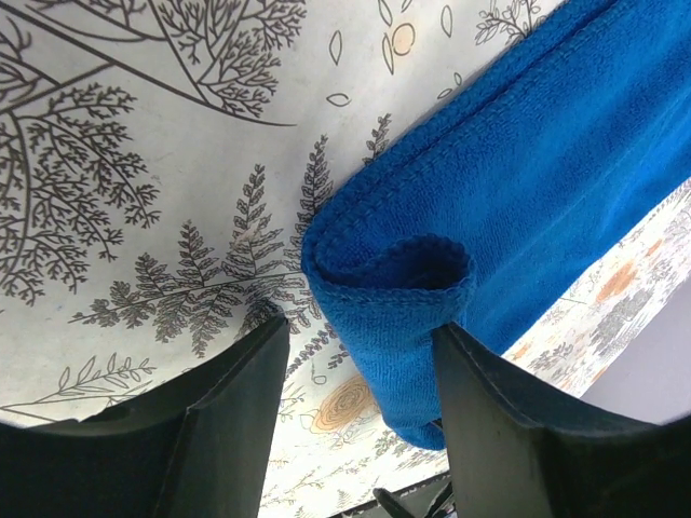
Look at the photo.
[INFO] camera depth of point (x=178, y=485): 6.6 cm
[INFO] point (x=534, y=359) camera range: 38.5 cm
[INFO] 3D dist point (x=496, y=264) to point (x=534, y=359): 24.5 cm
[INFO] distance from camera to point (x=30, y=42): 7.3 cm
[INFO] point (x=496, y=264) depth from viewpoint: 17.8 cm
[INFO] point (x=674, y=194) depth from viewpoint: 34.0 cm
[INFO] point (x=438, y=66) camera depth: 12.3 cm
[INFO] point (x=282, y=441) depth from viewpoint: 20.1 cm
